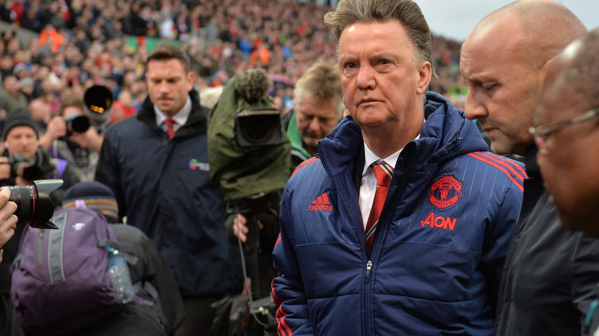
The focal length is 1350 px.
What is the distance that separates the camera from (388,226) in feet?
13.9

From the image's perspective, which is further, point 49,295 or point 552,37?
point 49,295

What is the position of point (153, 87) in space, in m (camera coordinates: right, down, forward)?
(-1.00, -0.55, 9.19)

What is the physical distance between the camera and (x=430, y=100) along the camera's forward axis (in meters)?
4.96

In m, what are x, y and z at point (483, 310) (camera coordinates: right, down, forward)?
(0.57, 0.44, 4.20)

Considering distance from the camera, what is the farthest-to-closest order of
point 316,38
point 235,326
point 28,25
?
1. point 316,38
2. point 28,25
3. point 235,326

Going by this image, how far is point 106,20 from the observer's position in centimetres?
3991

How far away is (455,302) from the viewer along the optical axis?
406 cm

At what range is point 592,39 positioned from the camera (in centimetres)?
250

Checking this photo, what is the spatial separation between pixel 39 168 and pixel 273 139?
86.0 inches

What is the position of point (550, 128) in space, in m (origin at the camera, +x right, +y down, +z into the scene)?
(0.48, -0.07, 2.57)

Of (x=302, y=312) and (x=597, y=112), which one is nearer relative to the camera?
(x=597, y=112)

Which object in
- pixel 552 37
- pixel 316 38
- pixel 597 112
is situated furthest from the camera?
pixel 316 38

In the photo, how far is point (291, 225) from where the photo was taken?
4786 millimetres

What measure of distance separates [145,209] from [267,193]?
1.65 meters

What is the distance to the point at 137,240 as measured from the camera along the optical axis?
23.1 feet

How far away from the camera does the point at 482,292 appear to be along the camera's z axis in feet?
13.9

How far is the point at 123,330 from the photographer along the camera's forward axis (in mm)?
6319

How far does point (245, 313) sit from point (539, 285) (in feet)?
13.8

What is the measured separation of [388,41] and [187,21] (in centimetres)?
4695

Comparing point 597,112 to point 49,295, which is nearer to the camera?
point 597,112

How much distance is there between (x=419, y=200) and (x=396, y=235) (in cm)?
16

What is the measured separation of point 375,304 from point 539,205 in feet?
2.58
